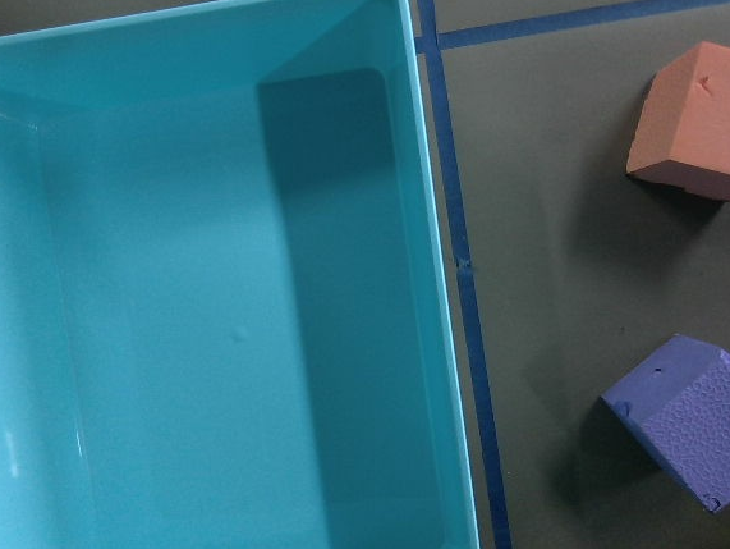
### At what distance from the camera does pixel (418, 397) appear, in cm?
The depth is 36.8 centimeters.

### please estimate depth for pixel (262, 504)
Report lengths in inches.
That's 14.8 inches.

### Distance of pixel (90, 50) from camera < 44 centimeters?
yes

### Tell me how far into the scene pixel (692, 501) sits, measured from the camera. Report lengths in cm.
The camera is 36.6 centimeters from pixel (692, 501).

